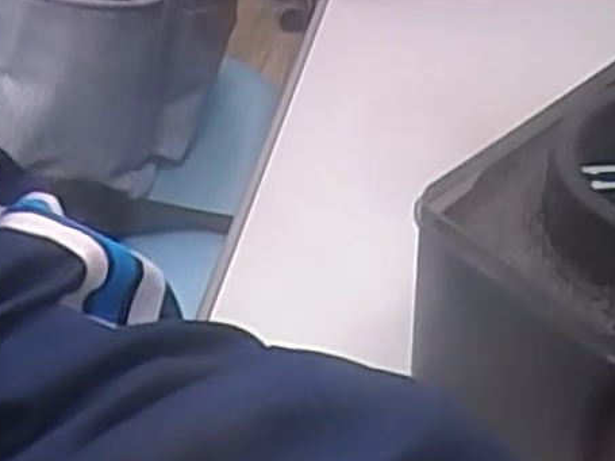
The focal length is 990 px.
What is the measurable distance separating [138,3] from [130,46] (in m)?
0.033

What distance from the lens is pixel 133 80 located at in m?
0.651

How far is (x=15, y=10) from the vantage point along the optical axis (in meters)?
0.660

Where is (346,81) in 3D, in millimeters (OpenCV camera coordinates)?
(21, -82, 541)

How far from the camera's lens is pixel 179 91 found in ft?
2.456

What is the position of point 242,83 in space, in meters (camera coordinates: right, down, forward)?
(-0.055, -0.123, 0.821)

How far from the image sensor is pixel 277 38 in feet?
4.886

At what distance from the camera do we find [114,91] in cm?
65.4

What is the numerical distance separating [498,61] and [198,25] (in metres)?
0.287

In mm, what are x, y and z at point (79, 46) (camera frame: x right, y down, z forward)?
(-151, -121, 642)

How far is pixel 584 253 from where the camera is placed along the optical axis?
0.849 feet

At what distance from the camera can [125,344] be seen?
9.25 inches

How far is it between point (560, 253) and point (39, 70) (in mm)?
481

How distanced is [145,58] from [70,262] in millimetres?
395

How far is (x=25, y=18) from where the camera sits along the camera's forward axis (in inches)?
25.80

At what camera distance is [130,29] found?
2.127 ft
